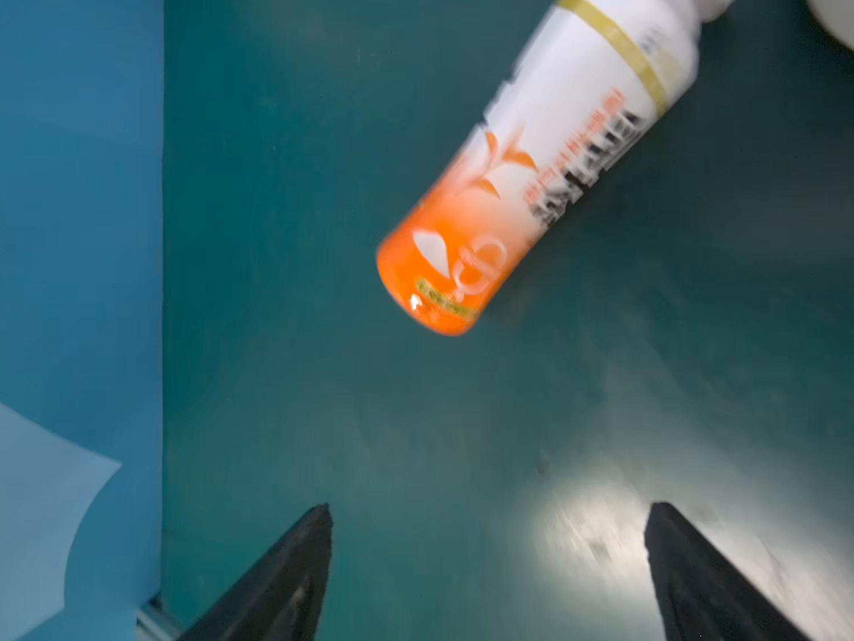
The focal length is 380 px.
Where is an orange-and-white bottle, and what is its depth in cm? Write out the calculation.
Position in the image: (536, 163)
Endpoints: (498, 91), (600, 174)
Size in the image = √((600 − 498)² + (174 − 91)²) = 132 px
Real size ≈ 5.3 cm
Distance = focal length × real size / size in the image = 380 × 5.3 / 132 = 15.3 cm
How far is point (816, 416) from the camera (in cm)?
15.3
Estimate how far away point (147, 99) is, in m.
0.382
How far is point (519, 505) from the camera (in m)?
0.214
